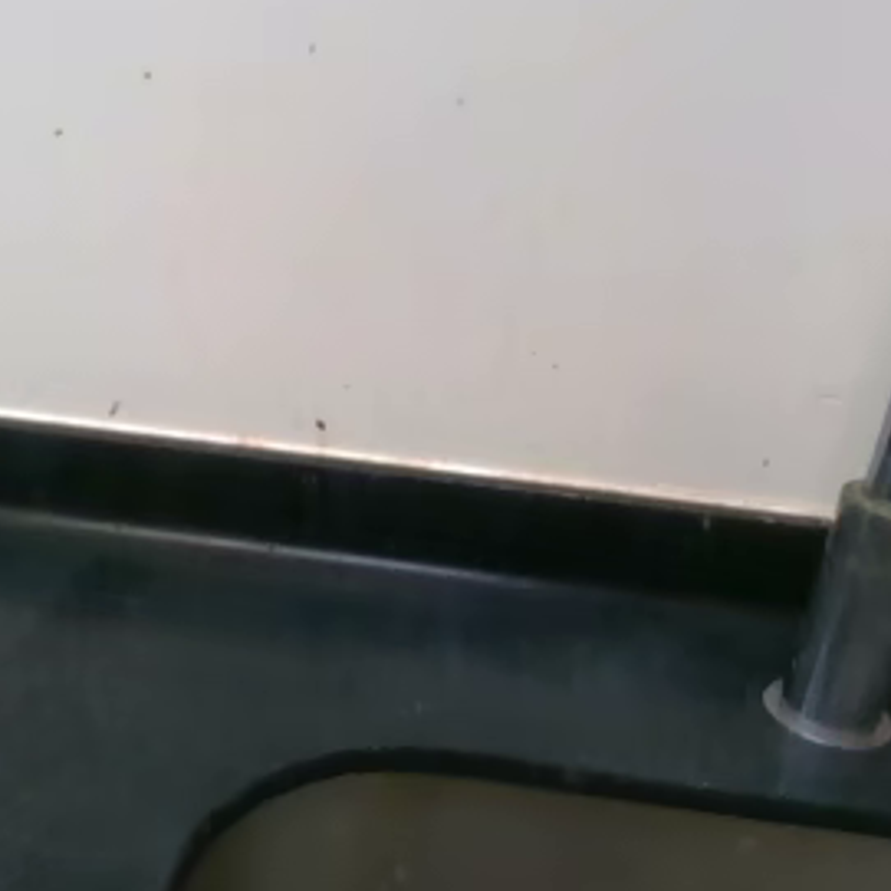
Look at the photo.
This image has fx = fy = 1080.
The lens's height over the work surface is 9.5 in.
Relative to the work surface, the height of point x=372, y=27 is 8.8 in.
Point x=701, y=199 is 6.7 in above the work surface.
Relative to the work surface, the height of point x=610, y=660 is 0.0 in.
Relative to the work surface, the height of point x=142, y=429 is 1.8 in.
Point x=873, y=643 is 1.7 in above the work surface.
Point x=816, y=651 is 1.3 in above the work surface.
